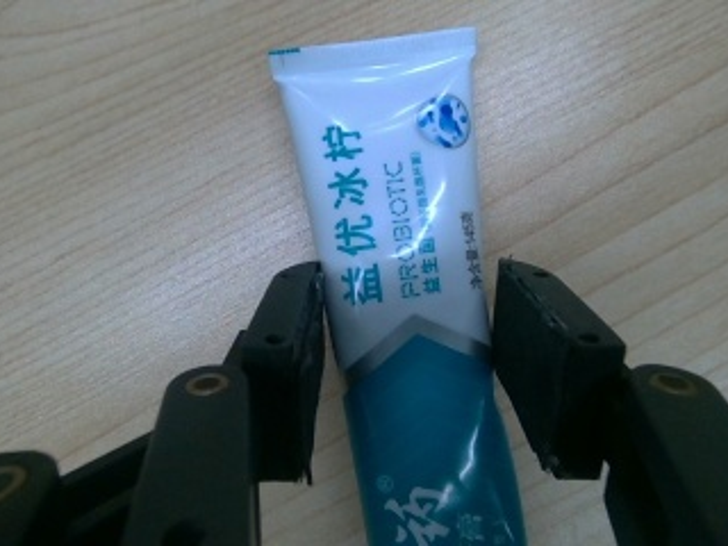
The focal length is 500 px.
Input: What's the camera's distance to the spot at (451,217)?
Output: 10.3 cm
Input: Tell me if the spot at (569,417) is farther away than the tube @ (390,217).
Output: no
Input: How far into the scene is the spot at (110,419), counting from the camera?
Output: 12.5 cm
Input: Compute the depth of the spot at (10,260) in camera coordinates.
Output: 12.5 cm
Input: From where the camera is, is the spot at (308,501) the more distant one compared to the spot at (401,185)?
Output: yes
